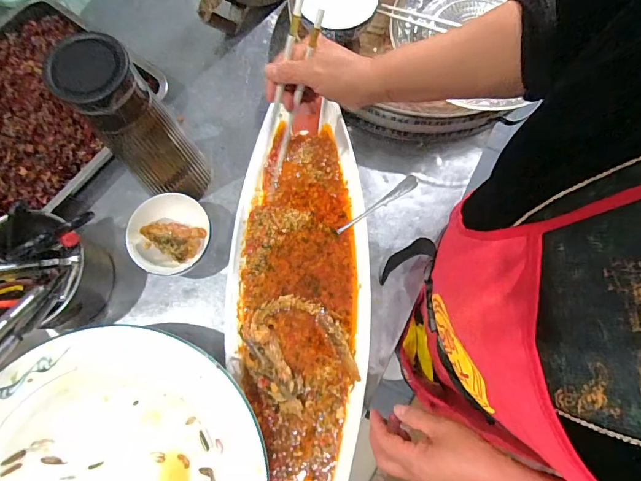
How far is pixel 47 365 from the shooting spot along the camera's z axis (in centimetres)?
47.4

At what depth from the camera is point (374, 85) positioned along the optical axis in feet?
1.38

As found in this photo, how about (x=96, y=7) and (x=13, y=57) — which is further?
(x=96, y=7)

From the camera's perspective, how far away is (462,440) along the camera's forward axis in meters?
0.38

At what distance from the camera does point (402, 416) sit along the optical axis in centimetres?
42.7

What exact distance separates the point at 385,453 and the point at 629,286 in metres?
0.32

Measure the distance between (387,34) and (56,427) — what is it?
2.442 feet

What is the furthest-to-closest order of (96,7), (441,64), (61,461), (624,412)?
(96,7) > (61,461) > (441,64) > (624,412)

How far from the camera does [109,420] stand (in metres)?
0.52

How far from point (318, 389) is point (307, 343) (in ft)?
0.21

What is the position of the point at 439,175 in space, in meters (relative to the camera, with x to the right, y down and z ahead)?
(0.203, -0.111, 0.648)

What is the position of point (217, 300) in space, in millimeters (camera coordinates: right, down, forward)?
(-159, 93, 590)

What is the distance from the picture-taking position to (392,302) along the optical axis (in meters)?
0.59

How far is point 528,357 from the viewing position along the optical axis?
23.5cm

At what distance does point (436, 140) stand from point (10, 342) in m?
0.67

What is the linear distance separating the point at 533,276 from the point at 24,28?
85.8 centimetres

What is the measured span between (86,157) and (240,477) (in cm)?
51.7

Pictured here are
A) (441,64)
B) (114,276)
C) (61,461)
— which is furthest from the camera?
(114,276)

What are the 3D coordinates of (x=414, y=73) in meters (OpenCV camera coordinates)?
(0.102, -0.180, 0.412)

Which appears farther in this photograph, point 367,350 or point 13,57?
point 13,57

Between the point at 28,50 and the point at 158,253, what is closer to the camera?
the point at 158,253

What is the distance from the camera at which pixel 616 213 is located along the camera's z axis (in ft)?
0.65

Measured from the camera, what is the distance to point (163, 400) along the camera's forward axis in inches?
20.28
